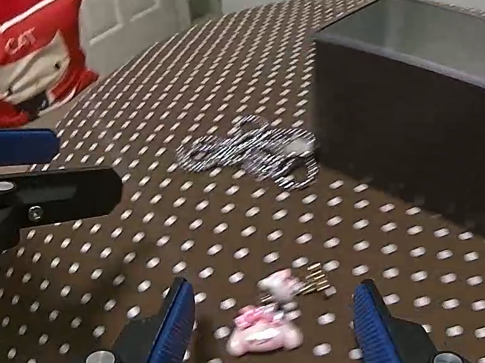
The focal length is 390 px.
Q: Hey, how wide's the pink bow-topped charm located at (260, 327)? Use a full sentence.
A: The physical width of the pink bow-topped charm located at (260, 327) comes out to 2.1 cm.
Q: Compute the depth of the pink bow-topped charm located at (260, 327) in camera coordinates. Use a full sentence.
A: The distance between the lens and the pink bow-topped charm located at (260, 327) is 12.4 cm.
